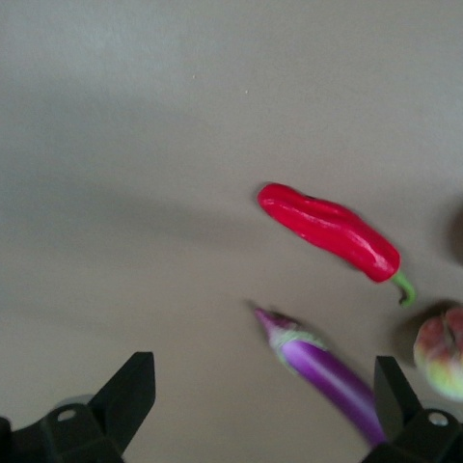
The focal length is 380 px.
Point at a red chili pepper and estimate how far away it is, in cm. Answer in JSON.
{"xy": [322, 222], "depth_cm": 30.9}
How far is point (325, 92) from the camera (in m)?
0.310
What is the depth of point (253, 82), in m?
0.310
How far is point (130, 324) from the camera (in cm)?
38.2
